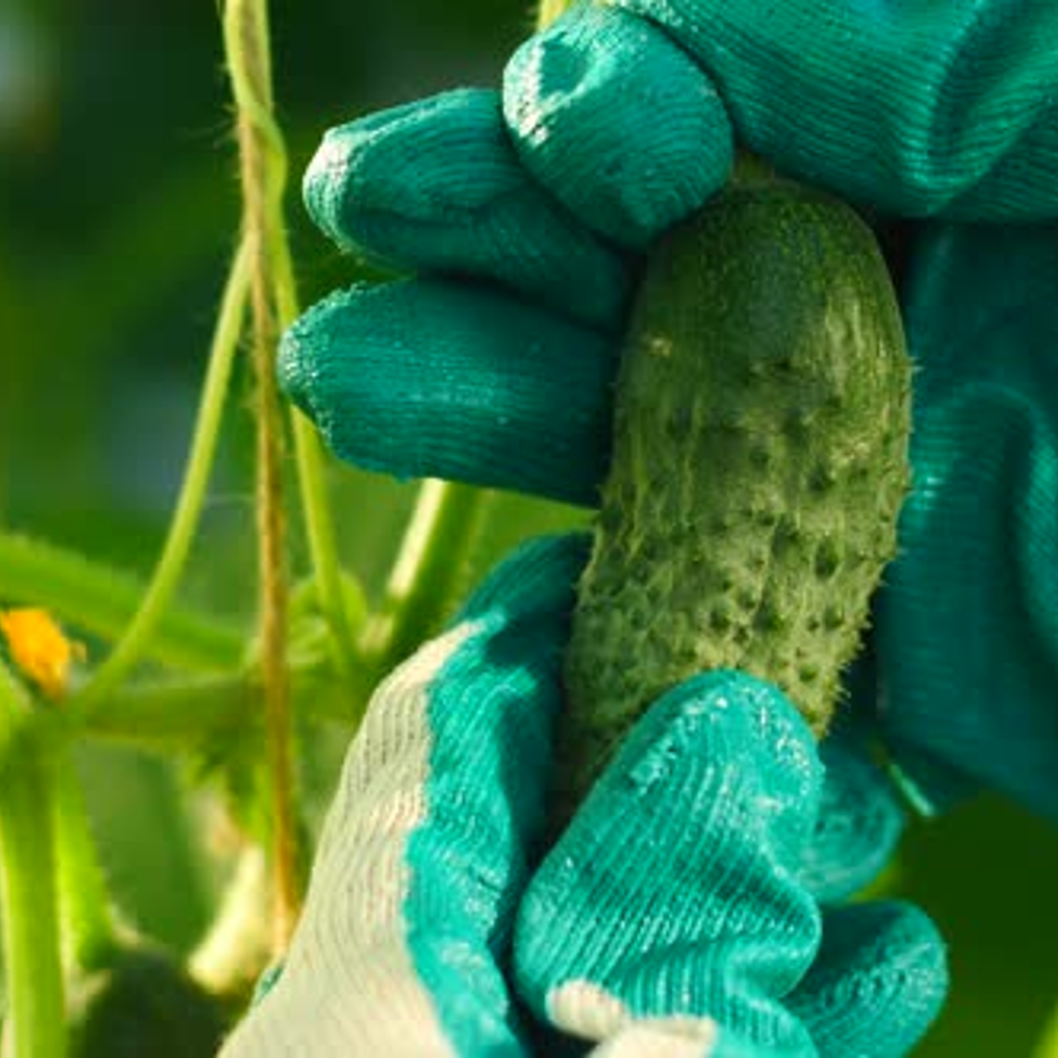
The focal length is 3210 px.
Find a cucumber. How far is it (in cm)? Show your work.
Position in the image: (744, 466)
Edge pixels: (578, 798), (814, 192)
Size in pixels = √((814 - 578)² + (798 - 192)²) = 650 px
Physical size ≈ 8.2 cm
Depth = focal length · physical size / size in pixels = 3210 · 8.2 / 650 = 40.5 cm
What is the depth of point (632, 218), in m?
0.400
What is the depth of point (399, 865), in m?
0.377
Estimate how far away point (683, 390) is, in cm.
40.4
